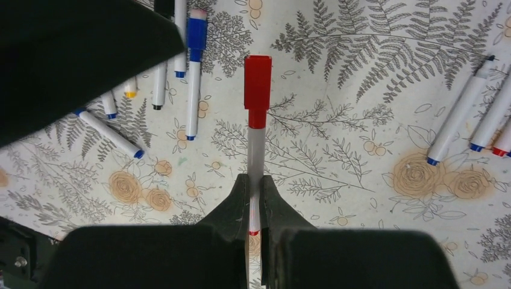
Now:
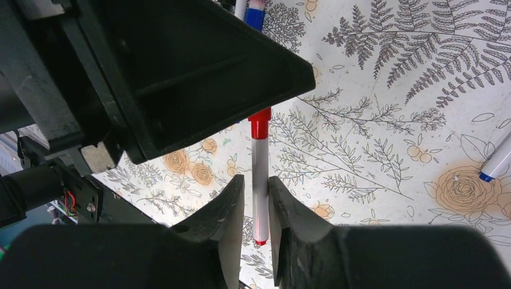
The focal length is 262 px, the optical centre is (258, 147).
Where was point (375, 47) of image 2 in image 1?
[322, 50]
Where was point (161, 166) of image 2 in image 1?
[108, 198]
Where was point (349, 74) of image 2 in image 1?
[301, 79]
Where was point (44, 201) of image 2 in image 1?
out of view
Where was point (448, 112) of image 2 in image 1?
[394, 106]
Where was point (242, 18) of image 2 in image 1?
[184, 28]
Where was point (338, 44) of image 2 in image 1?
[287, 50]
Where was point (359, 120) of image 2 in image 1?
[316, 123]
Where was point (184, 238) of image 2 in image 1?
on the gripper
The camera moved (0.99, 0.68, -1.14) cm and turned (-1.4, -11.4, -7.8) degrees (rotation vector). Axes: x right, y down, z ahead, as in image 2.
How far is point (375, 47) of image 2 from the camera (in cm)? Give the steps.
Match in image 1: (322, 50)
Lens distortion: small
With the camera's turn undone = (322, 50) rotated by (1.4, 11.4, 7.8) degrees = (396, 49)
Disparity in x = 396 − 375 = 21 px
Pixels from centre = 396 − 258 = 138 px
Depth = (focal length × move right − pixels from centre × move ahead) ÷ disparity = (262 × 0.99 − 138 × (-1.14)) ÷ 21 = (259.38 − (-157.32)) ÷ 21 = 416.7 ÷ 21 = 19.8 cm
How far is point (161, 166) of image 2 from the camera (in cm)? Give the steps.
Match in image 1: (108, 198)
Lens distortion: small
With the camera's turn undone = (108, 198) rotated by (1.4, 11.4, 7.8) degrees = (167, 172)
Disparity in x = 167 − 161 = 6 px, too small to triangulate
Depth by eye ≈ 33.5 cm
